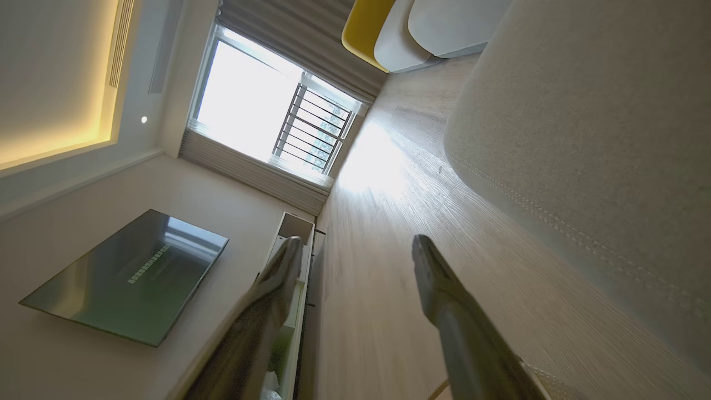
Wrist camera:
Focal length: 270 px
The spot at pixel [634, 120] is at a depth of 0.18 m.
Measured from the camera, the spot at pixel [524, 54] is 0.31 m away.
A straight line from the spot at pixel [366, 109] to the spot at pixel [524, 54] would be 3.16 m long.
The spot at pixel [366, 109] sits 3.33 m from the camera.
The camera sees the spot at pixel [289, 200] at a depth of 3.58 m.
